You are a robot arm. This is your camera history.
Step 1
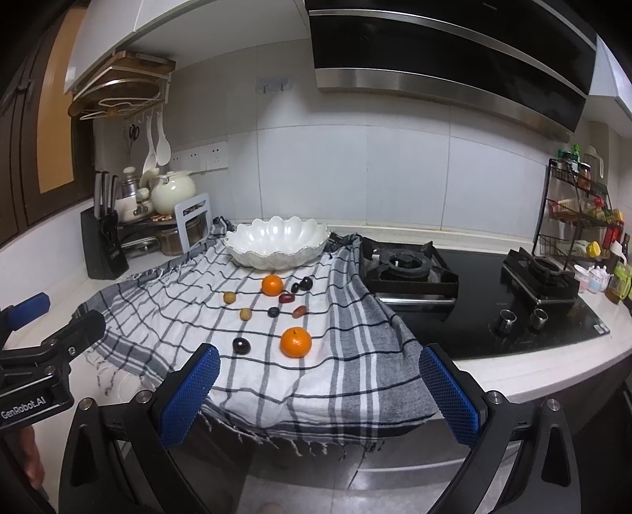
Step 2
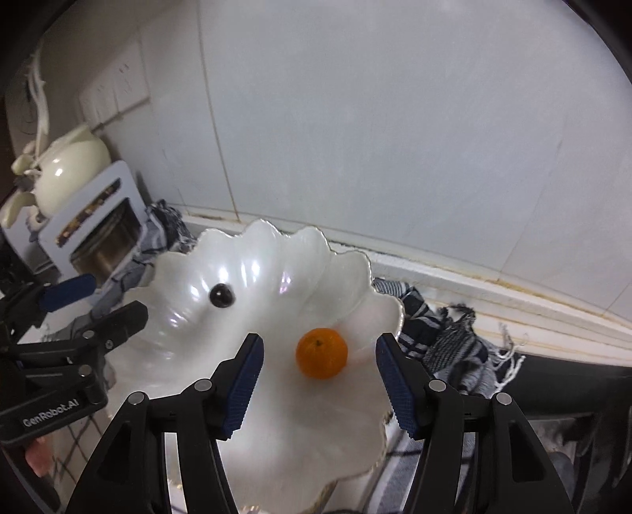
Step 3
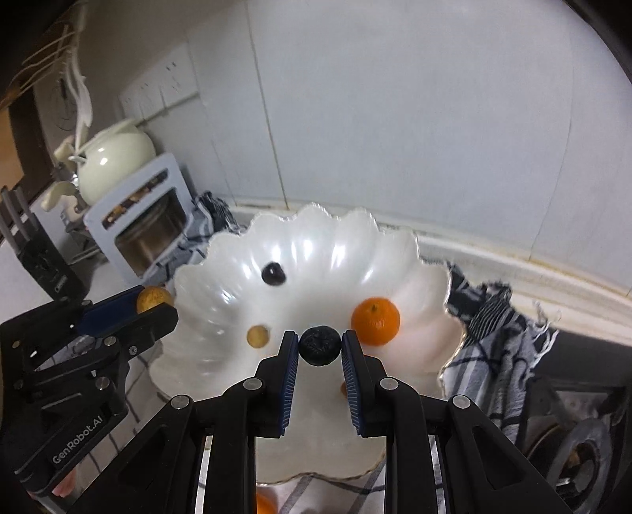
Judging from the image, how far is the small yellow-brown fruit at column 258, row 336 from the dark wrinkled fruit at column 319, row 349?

13.4 centimeters

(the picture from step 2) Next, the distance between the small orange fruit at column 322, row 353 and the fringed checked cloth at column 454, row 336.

13.0 centimeters

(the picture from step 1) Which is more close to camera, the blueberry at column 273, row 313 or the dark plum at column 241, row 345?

the dark plum

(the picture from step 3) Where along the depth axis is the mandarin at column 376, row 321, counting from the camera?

20.9 centimeters

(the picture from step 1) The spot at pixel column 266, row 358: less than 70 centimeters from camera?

yes

